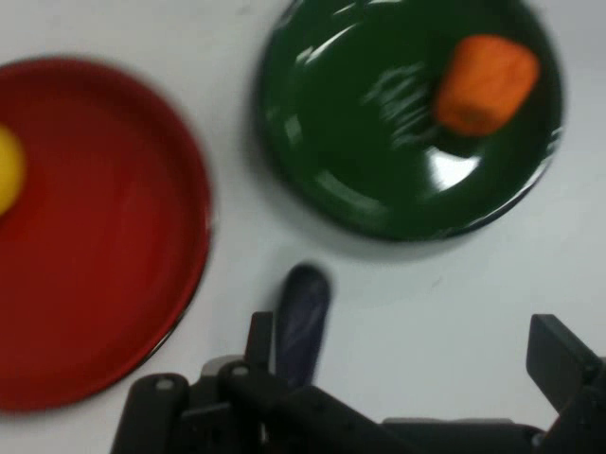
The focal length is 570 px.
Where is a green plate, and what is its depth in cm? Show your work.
Pixel: (360, 151)
Edges: (257, 121), (562, 121)
Size in pixels = 562 - 257 = 305 px
Physical size ≈ 22.3 cm
Depth = focal length * physical size / size in pixels = 570 * 22.3 / 305 = 41.7 cm
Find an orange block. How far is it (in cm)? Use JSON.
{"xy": [486, 83], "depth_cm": 39.4}
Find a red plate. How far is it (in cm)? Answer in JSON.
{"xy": [95, 236], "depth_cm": 42.1}
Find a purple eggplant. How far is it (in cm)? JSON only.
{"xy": [302, 318], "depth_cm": 36.7}
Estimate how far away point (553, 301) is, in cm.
41.5
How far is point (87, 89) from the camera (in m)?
0.433
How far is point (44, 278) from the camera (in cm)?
41.3
